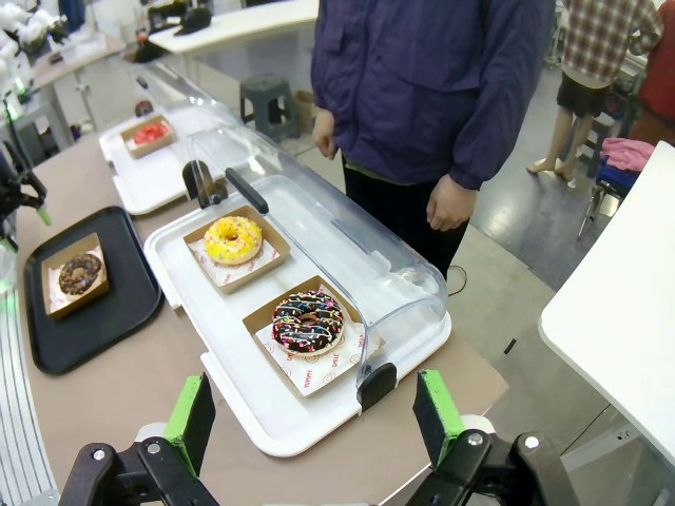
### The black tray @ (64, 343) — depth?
about 500 millimetres

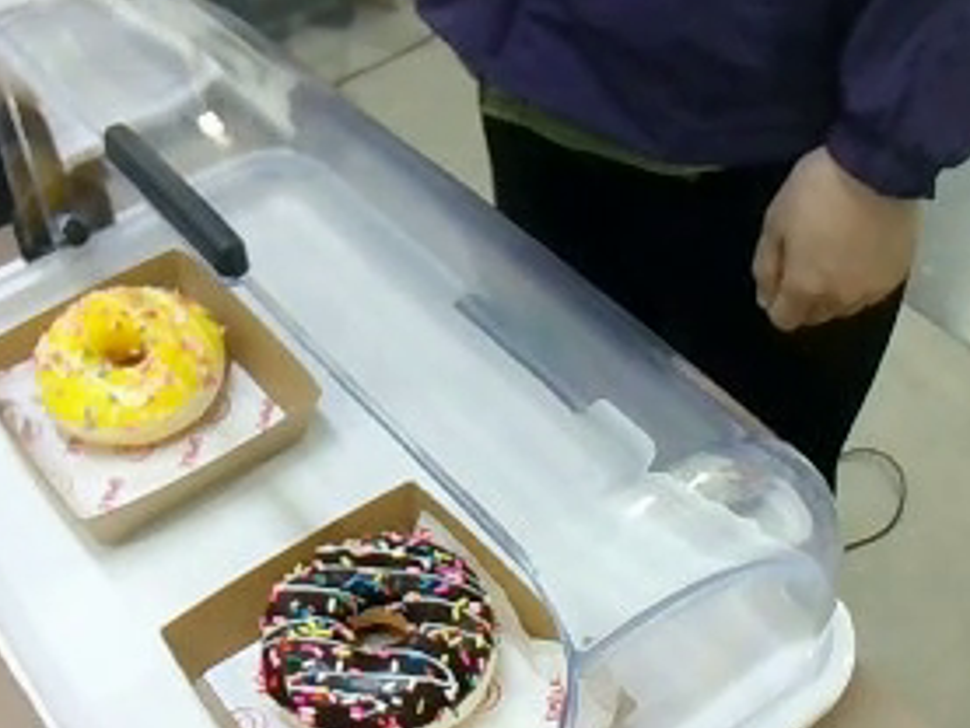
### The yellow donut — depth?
about 611 millimetres

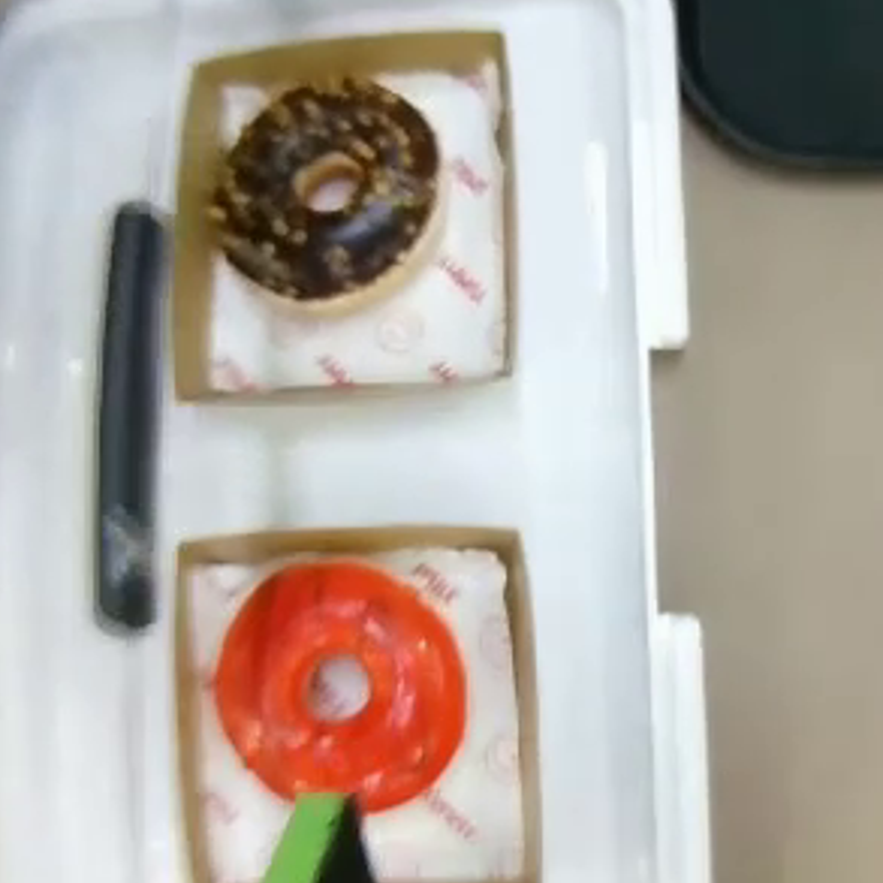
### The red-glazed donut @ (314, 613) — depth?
about 374 millimetres

